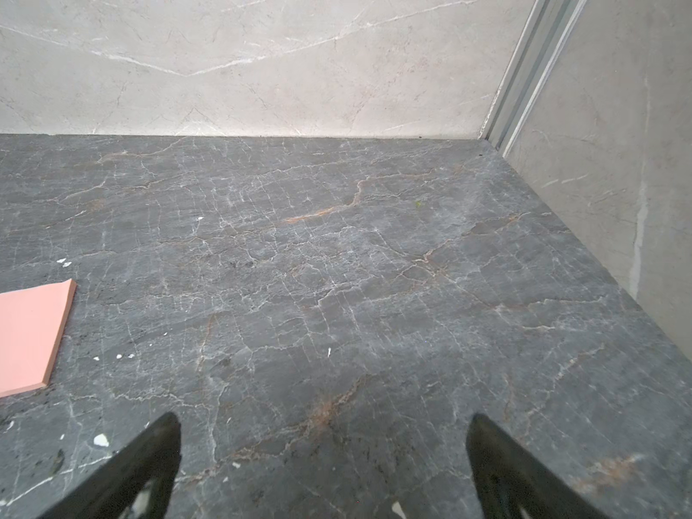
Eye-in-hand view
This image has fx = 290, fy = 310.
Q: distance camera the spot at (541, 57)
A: about 38.8 cm
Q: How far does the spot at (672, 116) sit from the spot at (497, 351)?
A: about 27.8 cm
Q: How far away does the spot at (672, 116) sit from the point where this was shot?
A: about 29.0 cm
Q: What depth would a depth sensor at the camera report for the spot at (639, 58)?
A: about 31.2 cm
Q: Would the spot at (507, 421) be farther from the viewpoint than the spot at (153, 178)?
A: no
